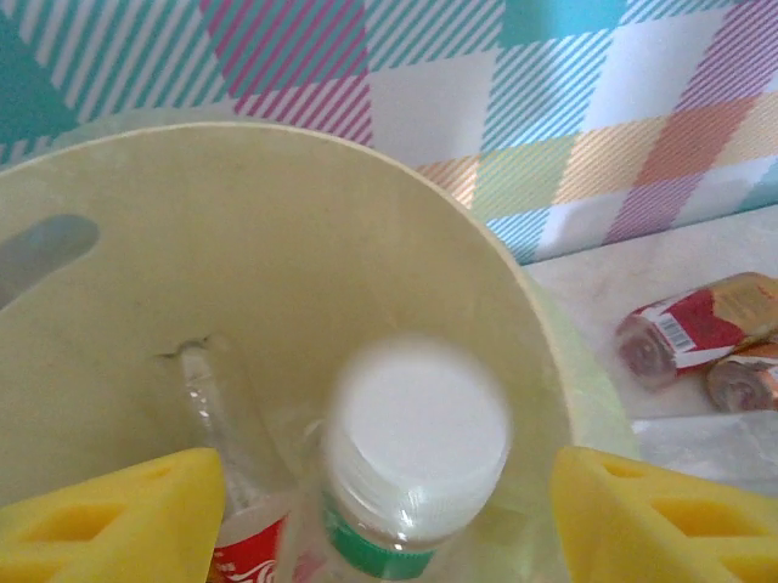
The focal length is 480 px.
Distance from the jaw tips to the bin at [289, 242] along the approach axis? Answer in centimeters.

Around 16.6 centimeters

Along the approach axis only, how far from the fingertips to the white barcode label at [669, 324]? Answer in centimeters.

Around 28.4 centimeters

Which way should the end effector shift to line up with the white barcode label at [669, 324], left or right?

Right

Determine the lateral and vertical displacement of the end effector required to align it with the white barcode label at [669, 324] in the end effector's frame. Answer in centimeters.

Right: 24.6 centimeters; down: 13.0 centimeters

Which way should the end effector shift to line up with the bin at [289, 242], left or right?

Left

